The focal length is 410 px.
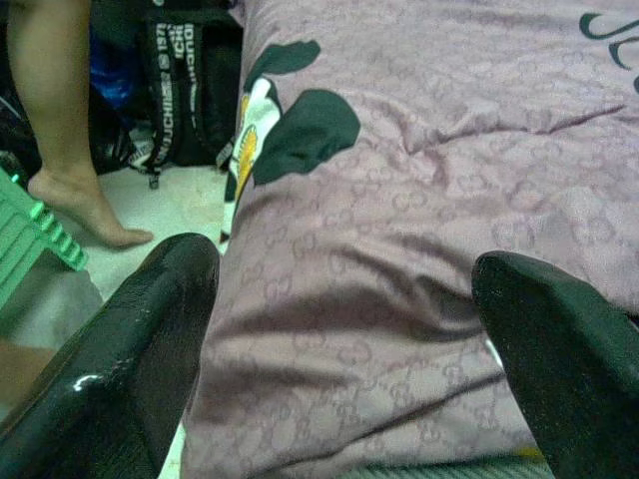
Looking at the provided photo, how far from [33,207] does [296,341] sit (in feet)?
2.559

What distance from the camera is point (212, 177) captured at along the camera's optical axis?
105.2cm

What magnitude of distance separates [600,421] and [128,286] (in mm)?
78

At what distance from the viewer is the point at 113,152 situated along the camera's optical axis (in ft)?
3.571

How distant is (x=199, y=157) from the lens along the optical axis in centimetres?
106.7

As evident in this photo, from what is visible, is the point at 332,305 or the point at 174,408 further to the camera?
the point at 332,305

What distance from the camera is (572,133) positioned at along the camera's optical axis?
0.262 meters

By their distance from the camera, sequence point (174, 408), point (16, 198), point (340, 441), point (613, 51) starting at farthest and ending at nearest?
point (16, 198) > point (613, 51) > point (340, 441) > point (174, 408)

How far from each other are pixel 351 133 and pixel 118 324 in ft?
0.822

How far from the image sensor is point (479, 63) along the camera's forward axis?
358 mm

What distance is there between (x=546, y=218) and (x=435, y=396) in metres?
0.087

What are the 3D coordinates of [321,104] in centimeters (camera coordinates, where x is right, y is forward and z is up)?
(0.2, 31.8, 10.5)

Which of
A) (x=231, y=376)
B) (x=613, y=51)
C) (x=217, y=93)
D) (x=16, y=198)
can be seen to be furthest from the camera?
(x=217, y=93)

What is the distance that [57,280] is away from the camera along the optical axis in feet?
2.739

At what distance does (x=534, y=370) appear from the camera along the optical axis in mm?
76

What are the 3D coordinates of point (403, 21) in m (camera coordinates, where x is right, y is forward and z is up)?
(0.096, 0.458, 0.246)

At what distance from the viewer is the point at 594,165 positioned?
0.730ft

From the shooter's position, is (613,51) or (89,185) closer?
(613,51)

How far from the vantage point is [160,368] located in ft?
0.218

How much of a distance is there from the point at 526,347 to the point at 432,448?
0.111 m

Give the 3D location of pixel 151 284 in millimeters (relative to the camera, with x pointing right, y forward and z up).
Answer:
(-29, 71, -8)

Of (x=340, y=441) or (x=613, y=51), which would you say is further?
(x=613, y=51)
